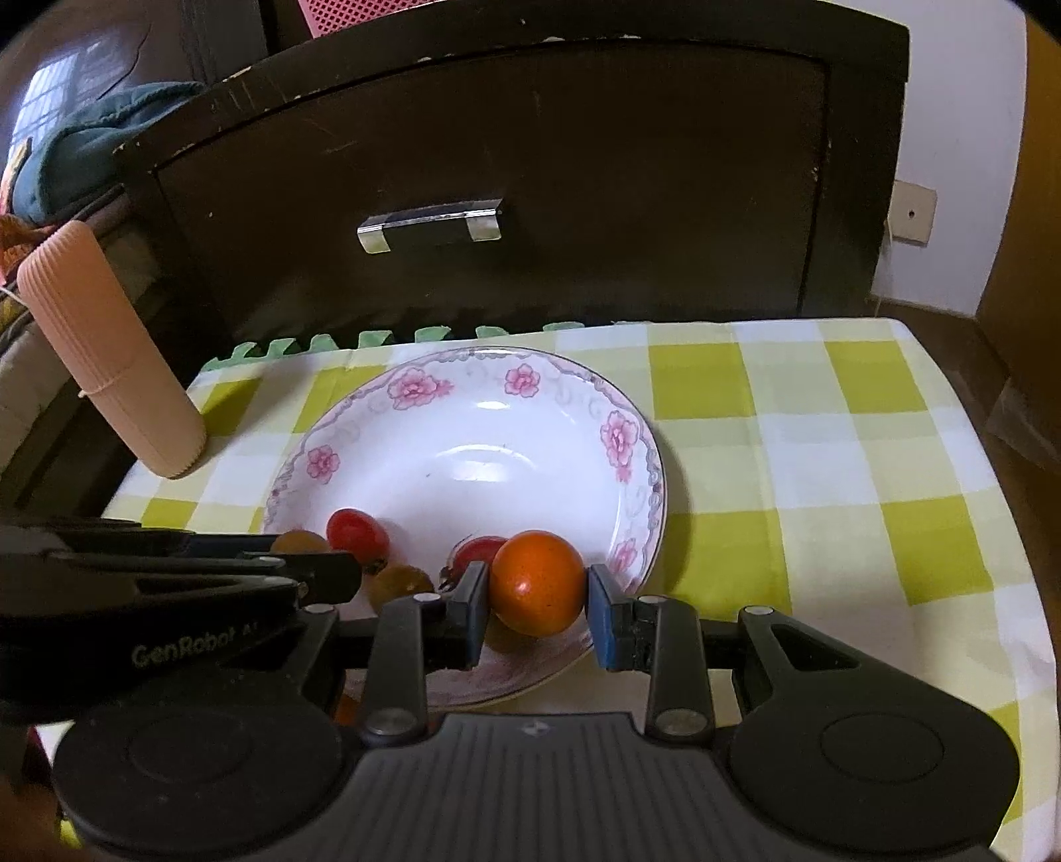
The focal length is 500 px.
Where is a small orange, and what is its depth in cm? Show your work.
Location: (536, 573)
Edges: (537, 530), (537, 636)
Size in pixels = 636 - 530 = 106 px
Real size: about 2.9 cm
Distance from the camera = focal length * real size / size in pixels = 500 * 2.9 / 106 = 13.7 cm
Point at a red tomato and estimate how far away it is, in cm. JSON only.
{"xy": [351, 531], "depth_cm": 20.1}
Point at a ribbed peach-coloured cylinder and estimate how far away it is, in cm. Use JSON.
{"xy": [145, 420], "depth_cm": 23.9}
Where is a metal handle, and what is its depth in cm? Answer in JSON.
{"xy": [473, 219], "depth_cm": 24.9}
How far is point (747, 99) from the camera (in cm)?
18.1
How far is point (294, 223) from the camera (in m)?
0.278
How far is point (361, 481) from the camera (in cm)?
24.3
